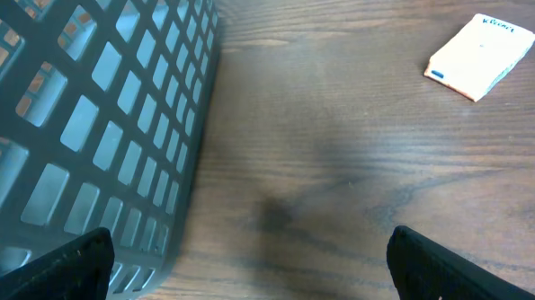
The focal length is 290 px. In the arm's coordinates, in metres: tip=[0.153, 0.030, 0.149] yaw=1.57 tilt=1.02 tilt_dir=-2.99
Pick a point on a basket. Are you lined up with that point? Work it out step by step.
Basket: at (89, 54)
Where the gripper would land if lowered vertically: (297, 283)
Gap right in the image ~ -0.072 m
Gap up in the image ~ 0.085 m
Image right, in the arm's axes = (cos(yaw), sin(yaw)) = (cos(1.57), sin(1.57)) = (0.001, 1.000)
Image up, in the arm's axes = (-sin(yaw), cos(yaw)) = (-1.000, 0.001)
Move = gap right * image right + gap up * image up = -0.072 * (0.001, 1.000) + 0.085 * (-1.000, 0.001) = (-0.085, -0.072) m
Goal = tip + move = (0.153, 0.030) + (-0.085, -0.072) = (0.068, -0.042) m
Distance to move = sqrt((-0.085)**2 + (-0.072)**2) = 0.111 m
Lined up (within 0.02 m)? 0.111 >= 0.02, so no
